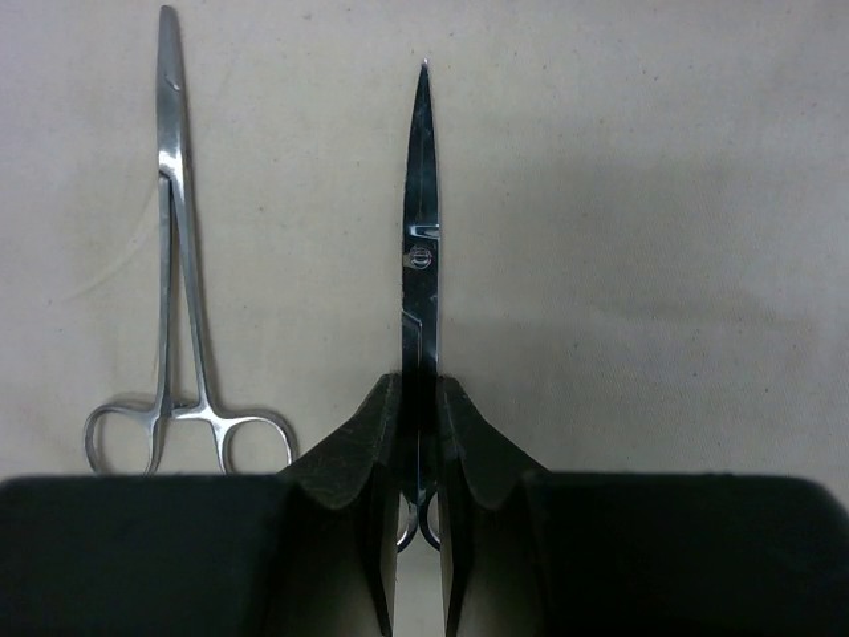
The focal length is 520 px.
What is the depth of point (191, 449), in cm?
16.2
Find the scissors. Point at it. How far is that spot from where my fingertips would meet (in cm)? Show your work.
Where the fingertips would meet: pixel (411, 382), depth ≈ 14.9 cm
Scissors: pixel (419, 246), depth ≈ 13.8 cm
Forward = object depth - fingertip depth = 13.8 - 14.9 = -1.1 cm
Right of the fingertips ≈ 0.2 cm
Down from the fingertips ≈ -3.7 cm
Total distance = √(forward² + right² + down²) = √((-1.1)² + 0.2² + (-3.7)²) = 3.9 cm
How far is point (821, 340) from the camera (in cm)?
12.8
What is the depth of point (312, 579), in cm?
4.0
